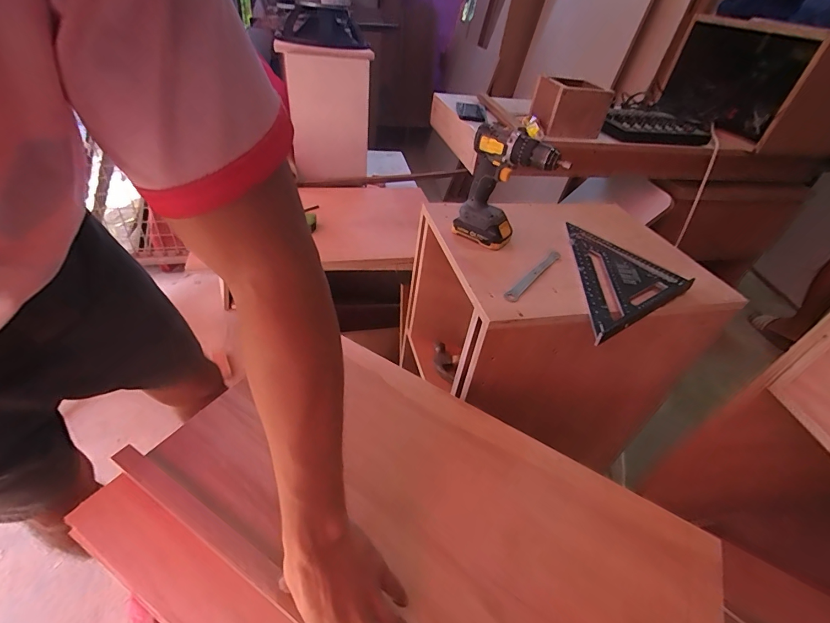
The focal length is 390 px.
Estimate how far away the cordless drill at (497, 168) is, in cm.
74.4
